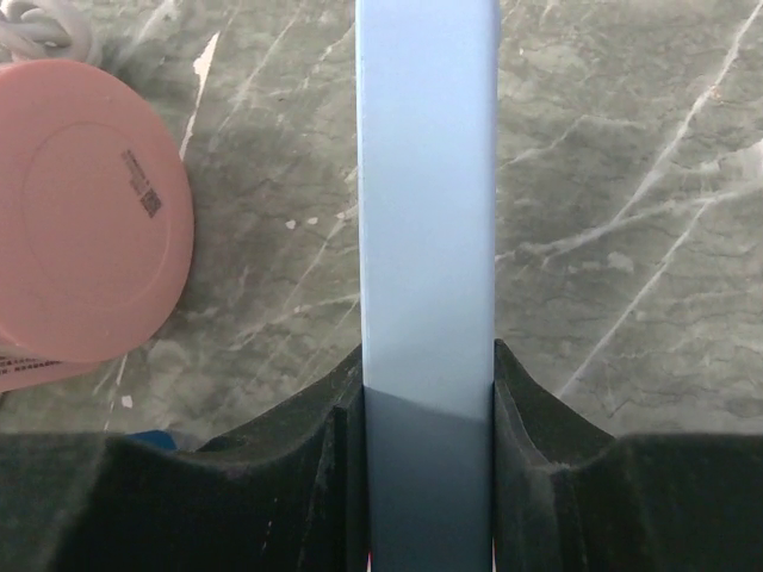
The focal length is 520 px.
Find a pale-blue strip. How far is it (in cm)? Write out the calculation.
Pixel: (425, 179)
Endpoints: (361, 286), (494, 286)
Size in the image = 494 - 361 = 133 px
Actual size ≈ 2.6 cm
Distance = focal length × actual size / size in the image = 520 × 2.6 / 133 = 10.2 cm
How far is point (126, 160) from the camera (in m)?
0.19
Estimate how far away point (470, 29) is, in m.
0.10
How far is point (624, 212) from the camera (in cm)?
17.3
